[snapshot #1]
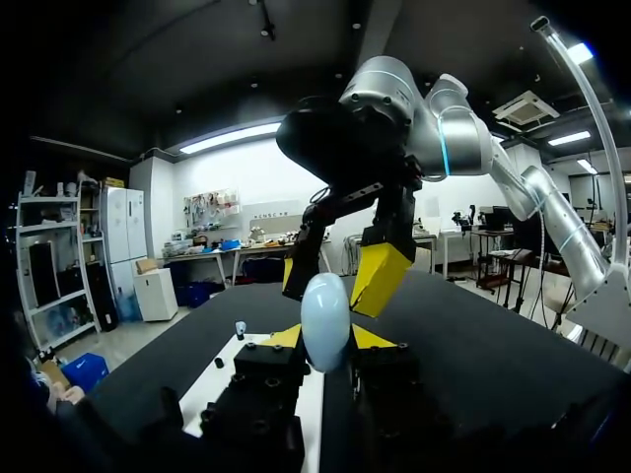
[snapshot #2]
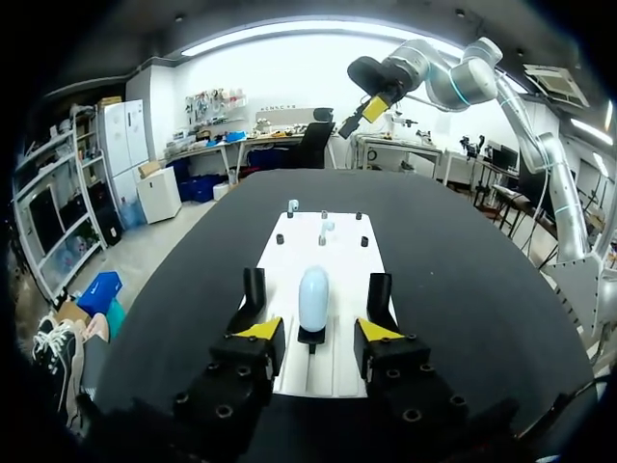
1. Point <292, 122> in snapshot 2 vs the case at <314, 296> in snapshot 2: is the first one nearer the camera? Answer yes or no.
no
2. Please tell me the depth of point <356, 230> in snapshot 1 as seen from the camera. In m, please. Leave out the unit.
3.02
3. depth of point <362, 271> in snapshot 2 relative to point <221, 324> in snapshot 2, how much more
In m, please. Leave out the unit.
0.06
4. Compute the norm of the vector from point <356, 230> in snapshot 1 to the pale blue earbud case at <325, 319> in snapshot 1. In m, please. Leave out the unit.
2.97
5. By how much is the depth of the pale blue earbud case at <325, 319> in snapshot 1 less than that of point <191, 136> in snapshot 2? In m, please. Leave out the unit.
2.35
